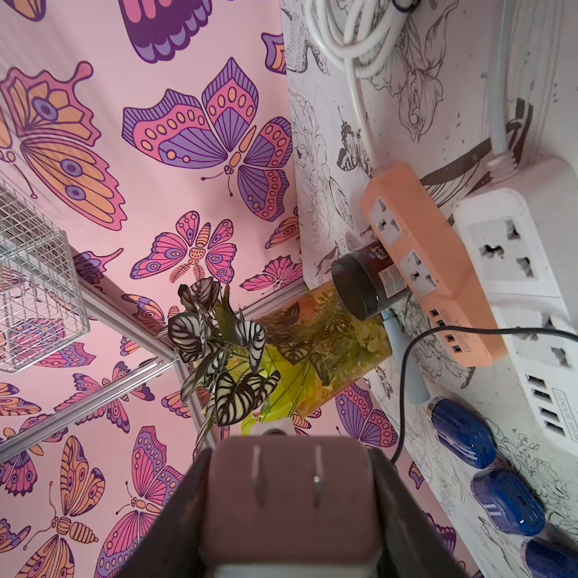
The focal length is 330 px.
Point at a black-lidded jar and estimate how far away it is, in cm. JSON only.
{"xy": [370, 283], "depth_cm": 32.7}
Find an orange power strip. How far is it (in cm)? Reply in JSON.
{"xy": [418, 237], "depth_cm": 24.9}
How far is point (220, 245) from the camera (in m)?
0.65
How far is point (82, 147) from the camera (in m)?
0.39
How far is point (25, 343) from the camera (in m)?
0.59
